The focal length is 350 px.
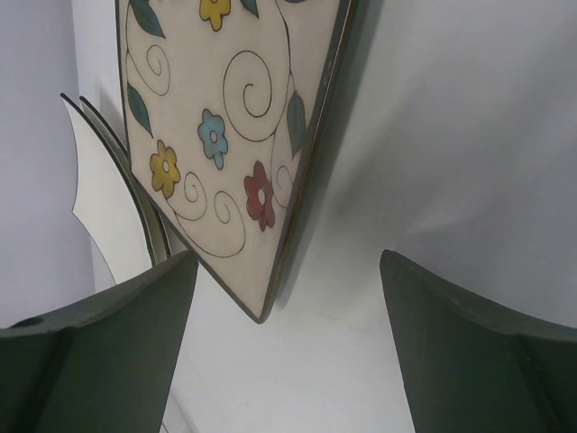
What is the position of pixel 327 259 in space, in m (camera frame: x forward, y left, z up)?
(0.195, -0.021, -0.021)

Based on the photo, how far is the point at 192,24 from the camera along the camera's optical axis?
21.2 cm

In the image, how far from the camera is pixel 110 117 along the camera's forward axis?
15.74 inches

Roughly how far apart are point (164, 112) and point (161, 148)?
0.107 feet

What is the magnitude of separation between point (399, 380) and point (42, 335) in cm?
16.6

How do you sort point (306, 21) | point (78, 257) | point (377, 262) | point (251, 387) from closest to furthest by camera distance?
point (306, 21) → point (377, 262) → point (251, 387) → point (78, 257)

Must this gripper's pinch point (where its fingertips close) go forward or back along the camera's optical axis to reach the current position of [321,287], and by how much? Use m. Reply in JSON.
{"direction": "forward", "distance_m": 0.056}

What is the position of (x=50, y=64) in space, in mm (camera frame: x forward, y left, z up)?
(441, 302, 198)

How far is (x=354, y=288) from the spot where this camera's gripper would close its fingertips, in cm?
5.4

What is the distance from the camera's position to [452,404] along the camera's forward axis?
0.087m

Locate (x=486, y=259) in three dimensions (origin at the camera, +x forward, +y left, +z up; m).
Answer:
(0.131, -0.074, -0.014)

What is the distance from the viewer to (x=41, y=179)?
54.5 cm

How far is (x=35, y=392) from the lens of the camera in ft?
0.199

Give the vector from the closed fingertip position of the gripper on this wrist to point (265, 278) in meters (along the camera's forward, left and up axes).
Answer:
(0.069, 0.014, -0.018)

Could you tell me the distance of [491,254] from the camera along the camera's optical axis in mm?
129

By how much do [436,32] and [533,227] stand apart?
0.246 ft

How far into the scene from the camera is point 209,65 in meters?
0.211

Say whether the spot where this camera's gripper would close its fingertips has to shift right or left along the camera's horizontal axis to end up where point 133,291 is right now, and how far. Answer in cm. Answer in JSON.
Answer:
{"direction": "left", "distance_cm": 4.3}

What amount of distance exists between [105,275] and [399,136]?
2.206ft

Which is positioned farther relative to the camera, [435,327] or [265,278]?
[265,278]

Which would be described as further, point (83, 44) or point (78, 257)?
point (78, 257)

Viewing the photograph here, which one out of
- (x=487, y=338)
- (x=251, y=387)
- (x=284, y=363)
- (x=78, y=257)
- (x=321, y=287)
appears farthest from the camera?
(x=78, y=257)

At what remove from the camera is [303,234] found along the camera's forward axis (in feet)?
0.669

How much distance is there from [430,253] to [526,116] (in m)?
0.062

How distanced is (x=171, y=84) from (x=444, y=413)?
25.2 cm

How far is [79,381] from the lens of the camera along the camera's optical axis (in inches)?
2.79

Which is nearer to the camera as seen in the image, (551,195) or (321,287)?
(551,195)
